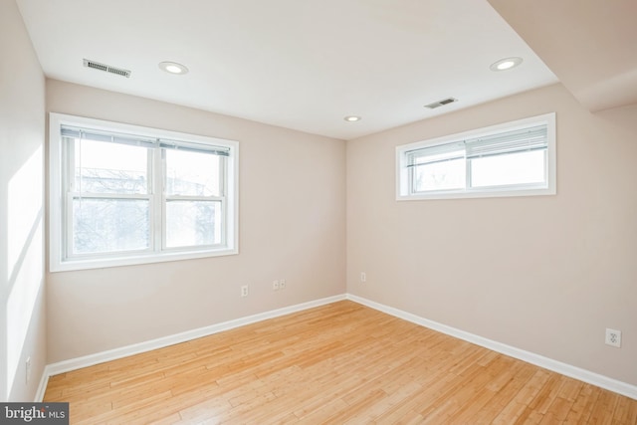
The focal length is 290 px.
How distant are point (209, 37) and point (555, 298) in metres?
3.39

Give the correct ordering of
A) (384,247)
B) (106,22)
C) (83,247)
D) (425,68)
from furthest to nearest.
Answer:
1. (384,247)
2. (83,247)
3. (425,68)
4. (106,22)

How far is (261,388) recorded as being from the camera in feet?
7.48

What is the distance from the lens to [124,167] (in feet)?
9.48

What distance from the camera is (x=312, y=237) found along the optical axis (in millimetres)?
4195

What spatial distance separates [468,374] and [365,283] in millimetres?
1948

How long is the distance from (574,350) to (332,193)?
311cm

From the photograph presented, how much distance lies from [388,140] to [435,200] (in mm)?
1063

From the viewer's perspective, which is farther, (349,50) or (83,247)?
(83,247)

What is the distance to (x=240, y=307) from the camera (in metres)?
3.52

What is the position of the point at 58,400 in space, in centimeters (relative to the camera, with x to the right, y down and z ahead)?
(-188, 136, 212)

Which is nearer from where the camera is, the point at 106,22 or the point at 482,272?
the point at 106,22

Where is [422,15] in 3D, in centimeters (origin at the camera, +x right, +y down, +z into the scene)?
(58, -111, 165)

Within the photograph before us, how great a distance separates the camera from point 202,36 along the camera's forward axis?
1.86 metres

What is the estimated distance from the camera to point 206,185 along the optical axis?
3422mm

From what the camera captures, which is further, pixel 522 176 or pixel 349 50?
pixel 522 176

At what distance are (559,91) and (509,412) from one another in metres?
2.56

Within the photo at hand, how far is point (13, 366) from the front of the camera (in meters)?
1.53

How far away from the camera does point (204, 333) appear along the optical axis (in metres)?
3.23

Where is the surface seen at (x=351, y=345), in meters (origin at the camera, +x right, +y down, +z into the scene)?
(0.34, 1.37, 3.01)

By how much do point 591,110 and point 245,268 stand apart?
143 inches

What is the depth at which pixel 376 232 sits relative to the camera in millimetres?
4129

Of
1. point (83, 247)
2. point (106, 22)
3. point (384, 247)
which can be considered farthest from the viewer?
point (384, 247)
